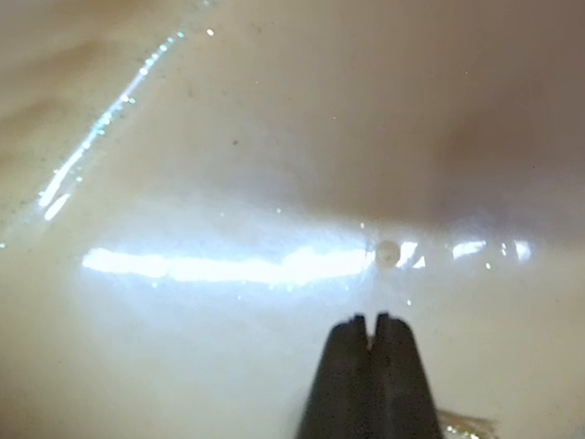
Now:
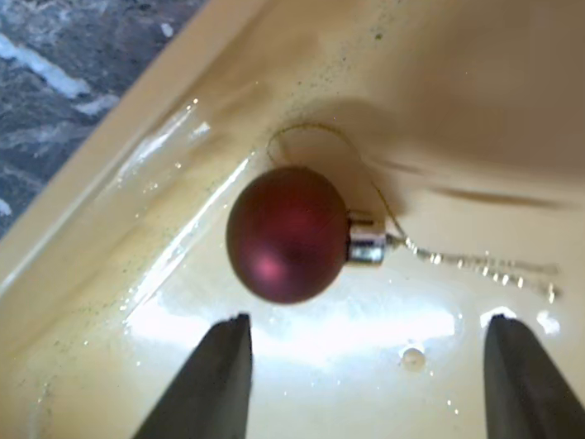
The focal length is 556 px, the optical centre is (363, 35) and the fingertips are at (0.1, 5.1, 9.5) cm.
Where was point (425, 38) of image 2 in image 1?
out of view
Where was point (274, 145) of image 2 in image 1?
[221, 5]
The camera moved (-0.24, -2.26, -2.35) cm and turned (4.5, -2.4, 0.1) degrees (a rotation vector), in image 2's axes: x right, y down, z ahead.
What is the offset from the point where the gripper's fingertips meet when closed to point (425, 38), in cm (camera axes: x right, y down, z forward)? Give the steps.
Match in image 1: out of view, so can't triangulate
Depth ≈ 13.3 cm
Right of the camera = (x - centre x) · depth / focal length = (425 - 363) · 13.3 / 556 = 1.5 cm
Down from the camera = (y - centre y) · depth / focal length = (38 - 35) · 13.3 / 556 = 0.1 cm
From the fingertips = (right, down, depth) - fingertips = (1.5, 0.1, 13.3) - (0.1, 5.1, 9.5) = (1.4, -5.0, 3.8) cm
Between the fingers? no
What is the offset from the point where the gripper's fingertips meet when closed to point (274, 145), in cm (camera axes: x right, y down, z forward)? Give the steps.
Match in image 1: (221, 5)
Lens distortion: small, but non-square pixels can throw off triangulation
Depth ≈ 13.9 cm
Right of the camera ≈ -2.2 cm
Down from the camera ≈ 2.6 cm
From the fingertips = (right, down, depth) - fingertips = (-2.2, 2.6, 13.9) - (0.1, 5.1, 9.5) = (-2.3, -2.5, 4.4) cm
Between the fingers? no
